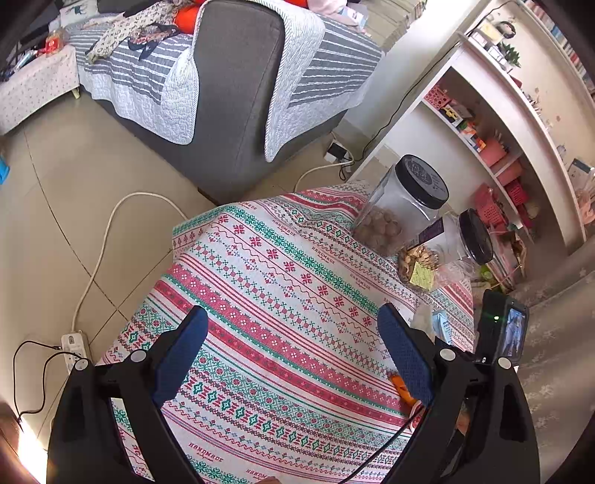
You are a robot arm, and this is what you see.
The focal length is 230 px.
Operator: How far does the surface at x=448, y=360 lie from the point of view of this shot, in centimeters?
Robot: Approximately 6.2 cm.
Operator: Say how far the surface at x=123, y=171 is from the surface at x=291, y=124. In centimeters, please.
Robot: Approximately 51.1 cm.
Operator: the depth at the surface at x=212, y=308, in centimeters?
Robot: Approximately 24.0 cm.
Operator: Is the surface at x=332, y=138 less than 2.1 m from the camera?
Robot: Yep.
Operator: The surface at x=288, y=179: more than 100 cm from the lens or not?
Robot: Nope.
